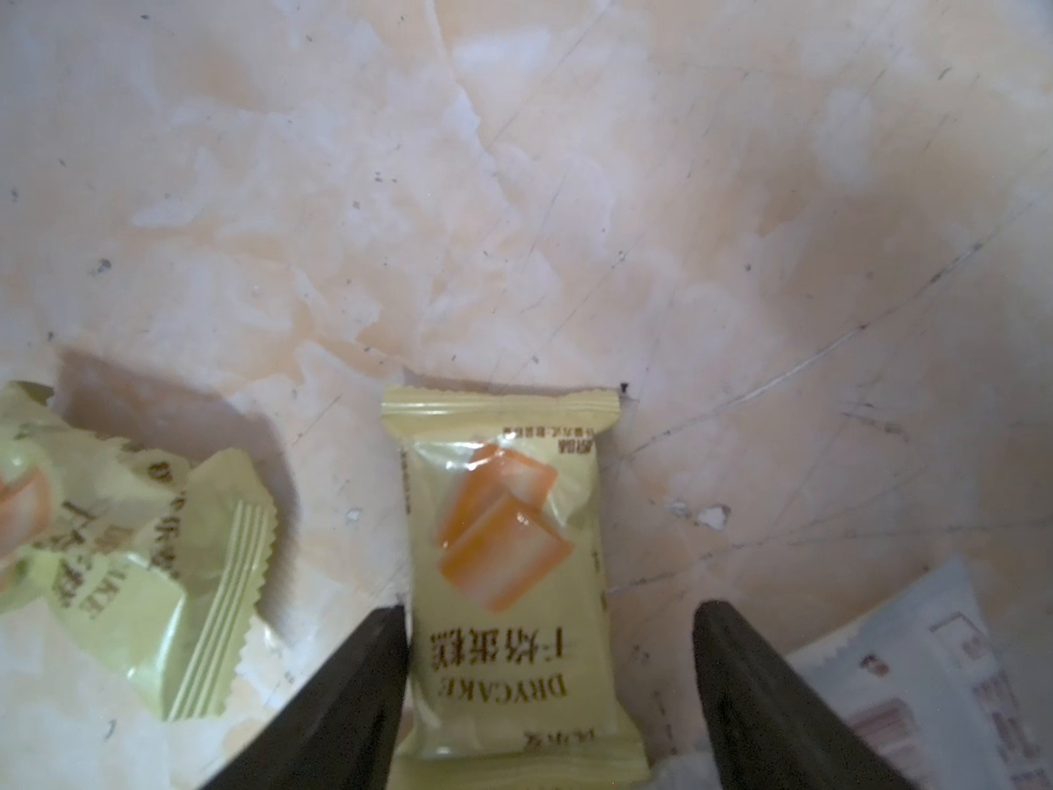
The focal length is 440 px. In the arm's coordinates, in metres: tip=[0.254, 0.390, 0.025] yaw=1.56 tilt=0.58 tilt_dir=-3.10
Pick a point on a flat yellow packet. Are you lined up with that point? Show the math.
Flat yellow packet: at (504, 548)
Going straight down, the gripper lands at: (547, 640)
Gap right in the image ~ -0.008 m
Gap up in the image ~ 0.020 m
Image right, in the arm's axes = (cos(yaw), sin(yaw)) = (cos(1.56), sin(1.56)) = (0.011, 1.000)
Image up, in the arm's axes = (-sin(yaw), cos(yaw)) = (-1.000, 0.011)
Move = gap right * image right + gap up * image up = -0.008 * (0.011, 1.000) + 0.020 * (-1.000, 0.011) = (-0.020, -0.008) m
Goal = tip + move = (0.254, 0.390) + (-0.020, -0.008) = (0.234, 0.382) m
Length of the move = sqrt((-0.020)**2 + (-0.008)**2) = 0.022 m
Lined up (within 0.02 m)? 0.022 >= 0.02, so no
